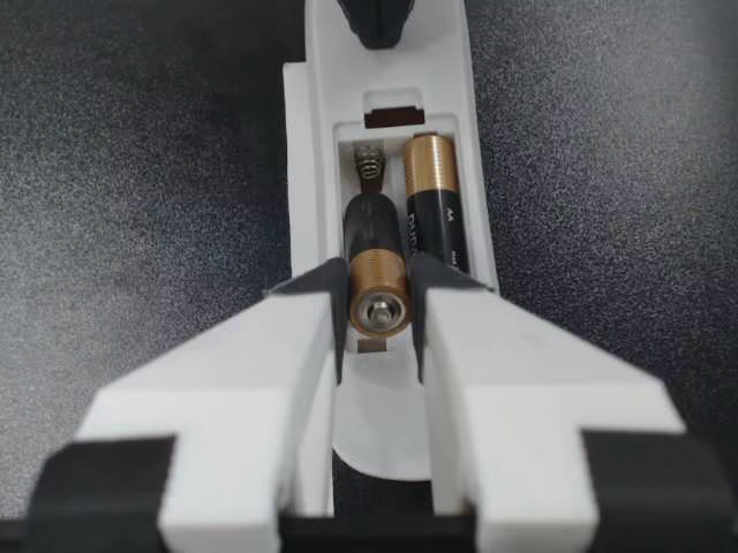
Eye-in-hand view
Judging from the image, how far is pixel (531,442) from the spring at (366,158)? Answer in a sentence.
In the real scene, pixel (531,442) and the spring at (366,158) are separated by 5.7 in, point to point.

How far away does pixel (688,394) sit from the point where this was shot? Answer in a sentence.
From where the picture was taken, pixel (688,394) is about 7.5 in away.

